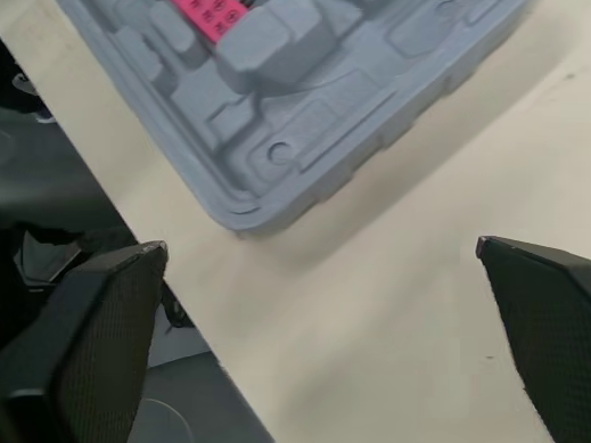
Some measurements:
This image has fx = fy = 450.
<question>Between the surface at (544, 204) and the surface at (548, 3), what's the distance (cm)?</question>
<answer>About 6.5 centimetres</answer>
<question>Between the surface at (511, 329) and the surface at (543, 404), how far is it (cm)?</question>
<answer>About 1.5 centimetres</answer>
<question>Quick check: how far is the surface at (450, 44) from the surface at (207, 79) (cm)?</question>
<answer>About 8.0 centimetres</answer>
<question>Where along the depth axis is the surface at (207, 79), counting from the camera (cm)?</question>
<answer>About 15.5 centimetres</answer>
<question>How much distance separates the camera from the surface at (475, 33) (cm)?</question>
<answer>About 12.3 centimetres</answer>
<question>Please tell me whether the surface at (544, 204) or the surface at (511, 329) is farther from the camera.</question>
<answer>The surface at (544, 204)</answer>
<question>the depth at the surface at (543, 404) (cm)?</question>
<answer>About 8.0 centimetres</answer>
